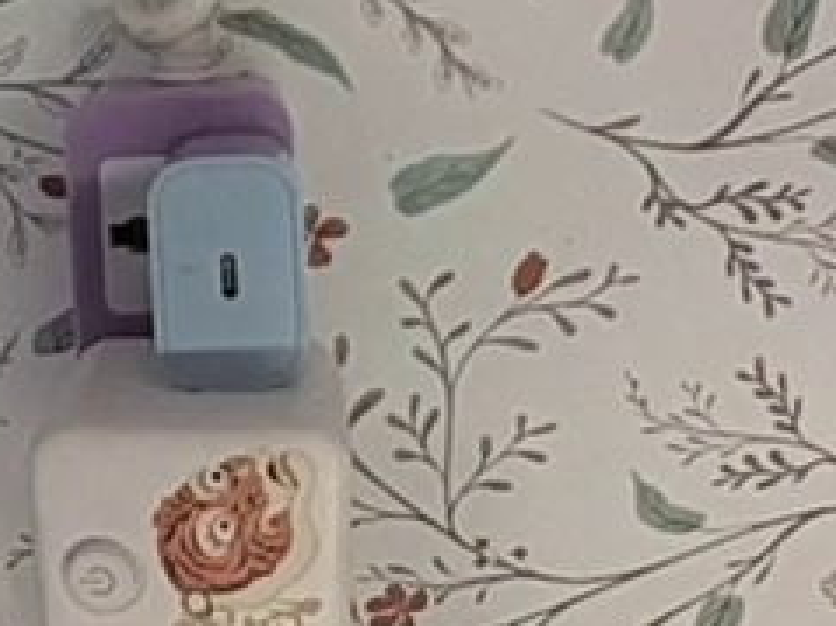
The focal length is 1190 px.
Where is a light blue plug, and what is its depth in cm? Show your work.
Position in the image: (229, 323)
Edge pixels: (220, 149), (234, 390)
Span in the image = sqrt((234 - 220)^2 + (390 - 149)^2) = 241 px
True span: about 4.4 cm
Depth = focal length * true span / span in the image = 1190 * 4.4 / 241 = 21.7 cm
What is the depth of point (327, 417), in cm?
20.6
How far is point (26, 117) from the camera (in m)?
0.277
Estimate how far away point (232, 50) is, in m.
0.278
